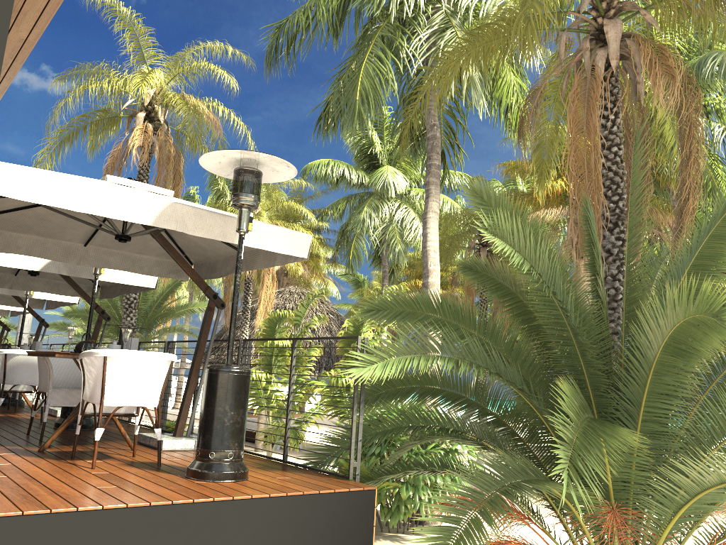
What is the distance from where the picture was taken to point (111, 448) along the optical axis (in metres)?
5.25

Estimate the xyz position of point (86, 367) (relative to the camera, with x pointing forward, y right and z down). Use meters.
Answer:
(4.47, -1.96, 0.76)

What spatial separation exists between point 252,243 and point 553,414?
335cm

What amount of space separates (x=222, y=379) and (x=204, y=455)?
0.49 m

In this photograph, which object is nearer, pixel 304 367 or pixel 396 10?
pixel 396 10

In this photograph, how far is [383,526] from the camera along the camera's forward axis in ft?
37.1

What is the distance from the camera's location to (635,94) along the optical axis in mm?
8497

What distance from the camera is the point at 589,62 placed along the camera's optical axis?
820 centimetres

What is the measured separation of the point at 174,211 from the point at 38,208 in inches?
77.1

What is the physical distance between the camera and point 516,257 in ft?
14.8

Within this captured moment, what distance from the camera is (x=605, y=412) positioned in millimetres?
5405

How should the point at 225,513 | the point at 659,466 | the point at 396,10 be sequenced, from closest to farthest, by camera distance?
the point at 225,513 < the point at 659,466 < the point at 396,10

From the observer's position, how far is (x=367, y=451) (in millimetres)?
10487

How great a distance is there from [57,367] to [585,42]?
7.36 meters

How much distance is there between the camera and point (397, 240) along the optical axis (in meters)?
31.9

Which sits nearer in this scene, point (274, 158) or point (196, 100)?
point (274, 158)

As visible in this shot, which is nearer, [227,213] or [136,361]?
[136,361]

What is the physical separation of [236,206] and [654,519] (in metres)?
3.84

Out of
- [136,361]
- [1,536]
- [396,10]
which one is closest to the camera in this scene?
[1,536]

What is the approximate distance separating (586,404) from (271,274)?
18.1m

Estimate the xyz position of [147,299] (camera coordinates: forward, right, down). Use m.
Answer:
(19.94, -6.85, 1.25)

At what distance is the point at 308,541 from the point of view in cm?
377

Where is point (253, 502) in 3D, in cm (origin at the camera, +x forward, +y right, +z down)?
(357, -62, 137)
